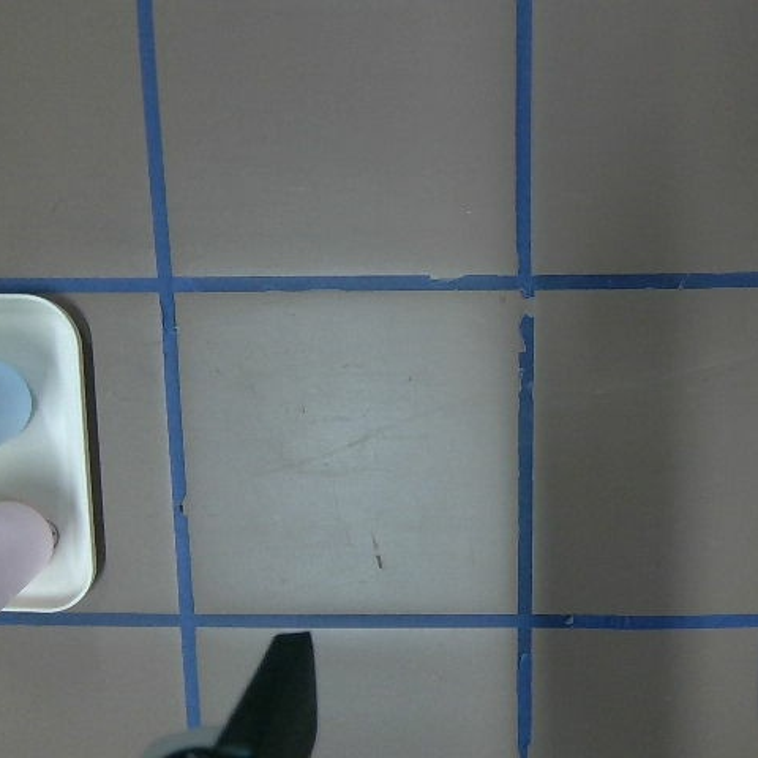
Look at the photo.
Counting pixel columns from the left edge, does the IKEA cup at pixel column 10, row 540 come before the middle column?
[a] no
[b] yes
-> [b]
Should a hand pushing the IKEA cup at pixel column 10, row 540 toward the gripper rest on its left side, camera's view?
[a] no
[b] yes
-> [b]
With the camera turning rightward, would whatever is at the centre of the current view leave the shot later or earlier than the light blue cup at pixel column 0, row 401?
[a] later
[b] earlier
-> [a]
